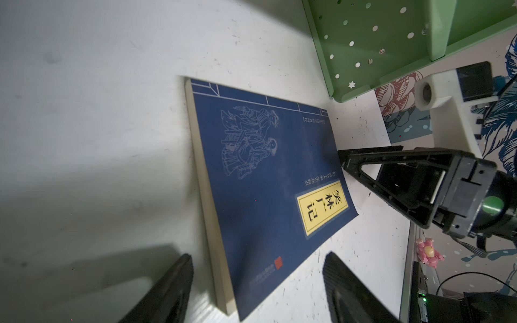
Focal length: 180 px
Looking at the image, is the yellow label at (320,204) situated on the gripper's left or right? right
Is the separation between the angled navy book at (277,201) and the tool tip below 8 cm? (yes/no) Yes.
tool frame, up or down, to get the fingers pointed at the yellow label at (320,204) down
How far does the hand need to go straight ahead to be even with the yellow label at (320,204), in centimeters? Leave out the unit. 8
